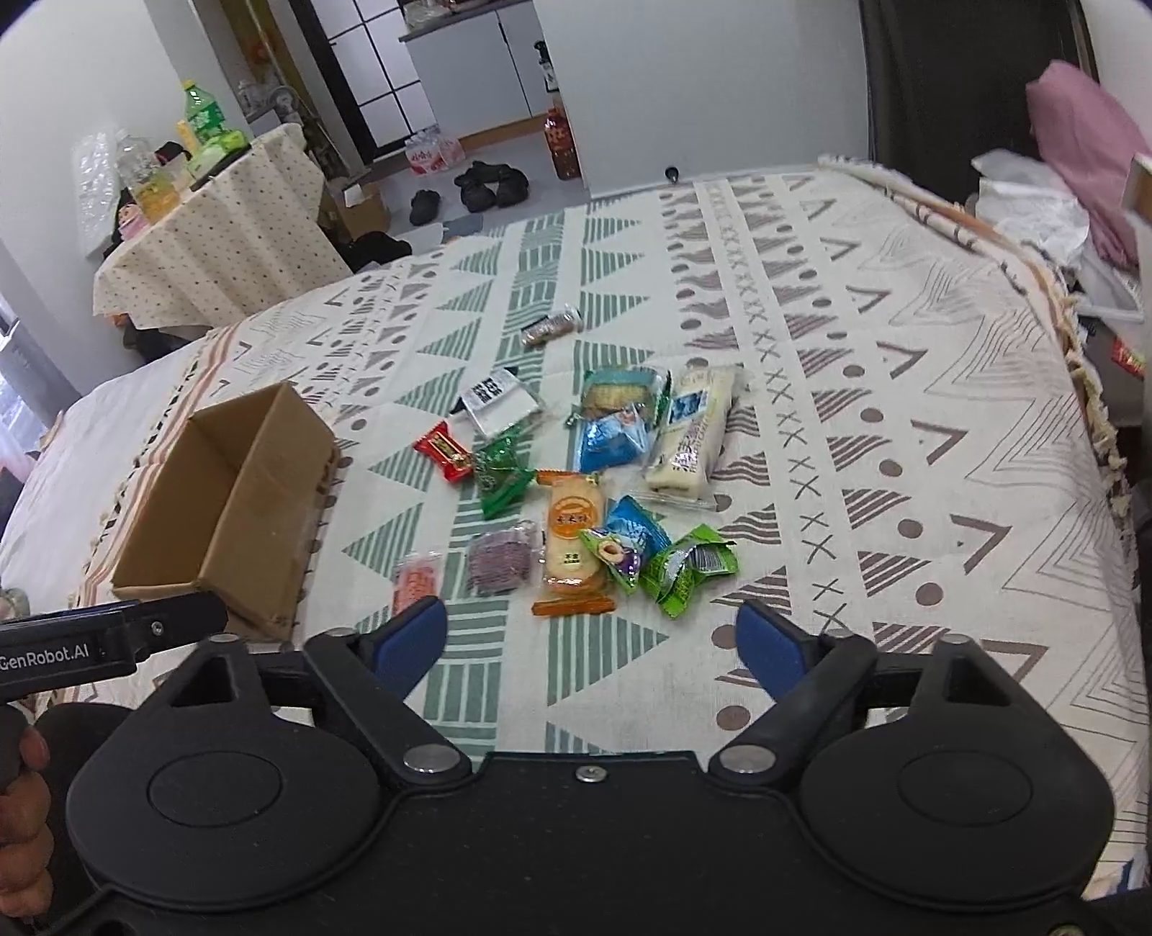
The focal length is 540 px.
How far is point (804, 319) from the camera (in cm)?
40.9
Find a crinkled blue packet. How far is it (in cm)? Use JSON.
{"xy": [613, 440], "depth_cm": 35.7}
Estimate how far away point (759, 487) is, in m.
0.33
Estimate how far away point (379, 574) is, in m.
0.36
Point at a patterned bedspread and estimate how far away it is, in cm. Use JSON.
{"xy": [909, 485], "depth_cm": 29.5}
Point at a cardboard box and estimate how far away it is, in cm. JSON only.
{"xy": [230, 515], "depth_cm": 30.5}
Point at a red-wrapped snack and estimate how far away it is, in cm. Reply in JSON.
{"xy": [453, 459], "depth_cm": 39.6}
